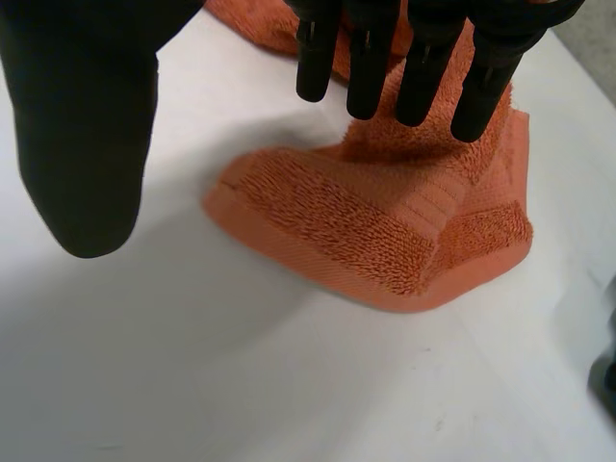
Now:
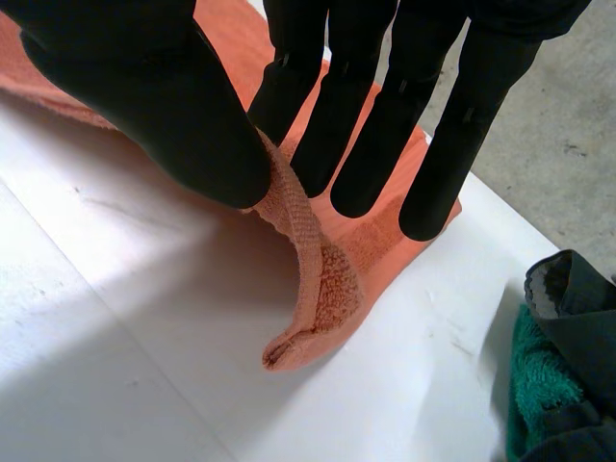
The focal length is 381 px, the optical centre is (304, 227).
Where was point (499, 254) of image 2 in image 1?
out of view
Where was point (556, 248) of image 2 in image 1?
out of view
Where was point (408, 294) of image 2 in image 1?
[555, 226]
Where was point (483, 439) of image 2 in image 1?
[598, 341]
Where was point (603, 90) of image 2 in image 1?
out of view
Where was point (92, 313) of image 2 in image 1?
hidden
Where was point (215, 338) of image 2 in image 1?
hidden
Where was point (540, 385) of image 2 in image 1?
out of view
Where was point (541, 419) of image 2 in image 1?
out of view
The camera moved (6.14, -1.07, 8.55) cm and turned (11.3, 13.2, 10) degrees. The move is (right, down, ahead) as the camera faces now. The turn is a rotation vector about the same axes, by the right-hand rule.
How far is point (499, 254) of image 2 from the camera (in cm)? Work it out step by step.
Same point in image 1: out of view, so can't triangulate
Estimated depth ≈ 38.6 cm
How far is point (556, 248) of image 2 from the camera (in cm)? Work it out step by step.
Same point in image 1: out of view, so can't triangulate
Estimated depth ≈ 52.8 cm
